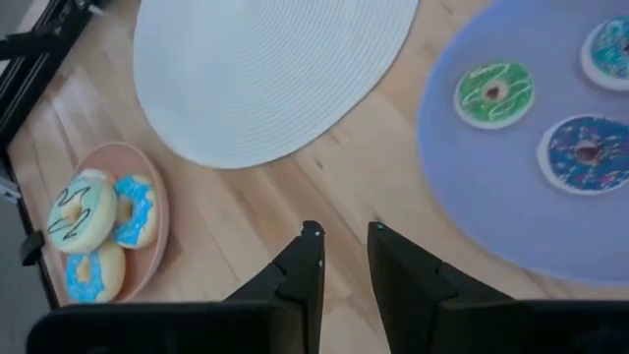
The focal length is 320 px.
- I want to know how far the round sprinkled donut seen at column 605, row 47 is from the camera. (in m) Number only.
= 0.199
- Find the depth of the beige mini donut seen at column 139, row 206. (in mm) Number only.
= 342
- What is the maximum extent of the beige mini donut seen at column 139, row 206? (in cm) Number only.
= 7.9
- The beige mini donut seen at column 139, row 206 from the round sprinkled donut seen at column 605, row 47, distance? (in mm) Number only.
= 414
